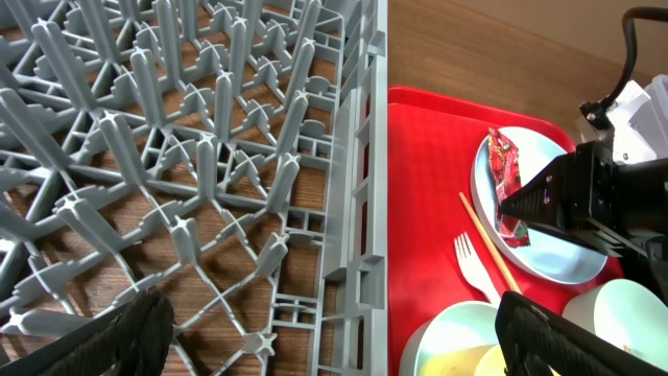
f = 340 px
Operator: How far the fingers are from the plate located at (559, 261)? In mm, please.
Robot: roughly 361 mm
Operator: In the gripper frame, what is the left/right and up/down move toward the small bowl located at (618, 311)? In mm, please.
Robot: right: 284 mm, down: 185 mm
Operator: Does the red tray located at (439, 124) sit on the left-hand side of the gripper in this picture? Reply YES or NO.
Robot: NO
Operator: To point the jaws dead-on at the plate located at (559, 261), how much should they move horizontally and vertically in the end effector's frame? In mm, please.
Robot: right: 242 mm, down: 156 mm
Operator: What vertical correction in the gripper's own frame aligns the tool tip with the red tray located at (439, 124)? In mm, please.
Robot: down: 34 mm
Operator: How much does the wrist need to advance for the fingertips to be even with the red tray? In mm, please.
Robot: roughly 316 mm
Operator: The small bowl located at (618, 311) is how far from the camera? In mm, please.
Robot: roughly 335 mm
